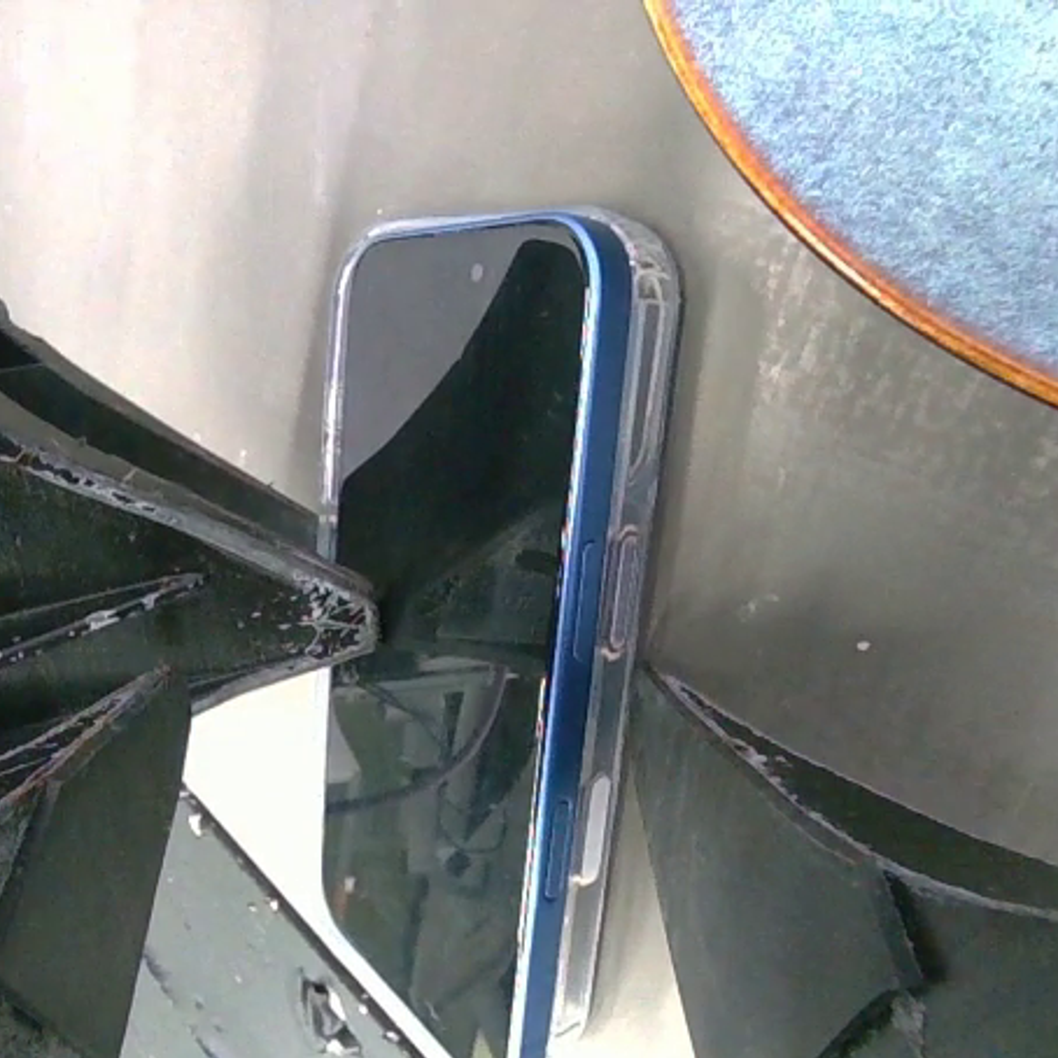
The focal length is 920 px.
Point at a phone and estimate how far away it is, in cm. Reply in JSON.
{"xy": [504, 343], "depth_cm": 14.4}
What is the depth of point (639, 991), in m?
0.158
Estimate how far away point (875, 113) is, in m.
0.097
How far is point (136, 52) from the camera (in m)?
0.248
